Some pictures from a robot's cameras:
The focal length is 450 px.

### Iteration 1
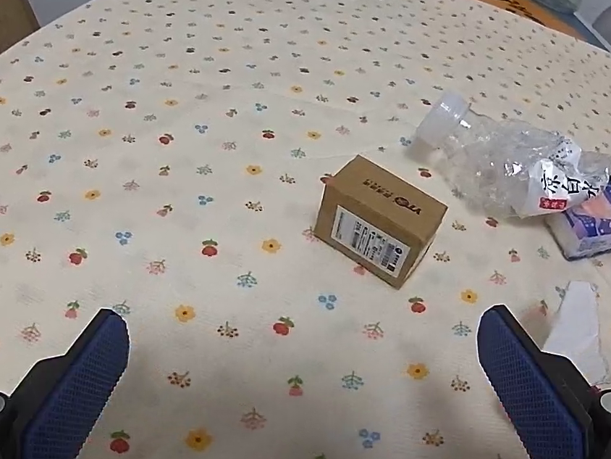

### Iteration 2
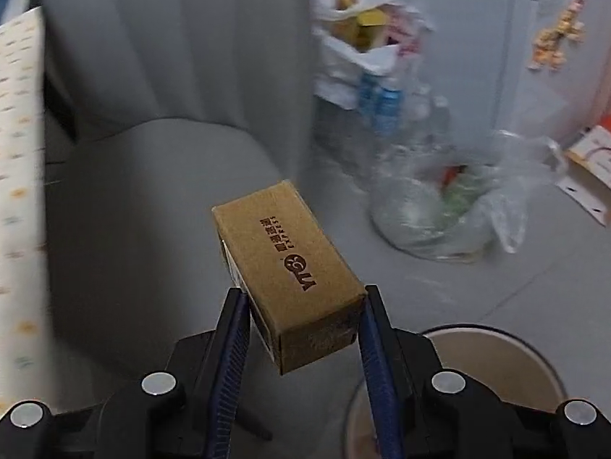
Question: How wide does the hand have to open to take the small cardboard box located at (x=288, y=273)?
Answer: 1.0 inches

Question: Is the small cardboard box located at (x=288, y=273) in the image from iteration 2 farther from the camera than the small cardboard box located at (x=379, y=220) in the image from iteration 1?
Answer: no

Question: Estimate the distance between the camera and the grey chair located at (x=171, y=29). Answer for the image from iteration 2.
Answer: 25.0 inches

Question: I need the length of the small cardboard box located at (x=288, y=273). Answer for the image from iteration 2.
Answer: 2.1 inches

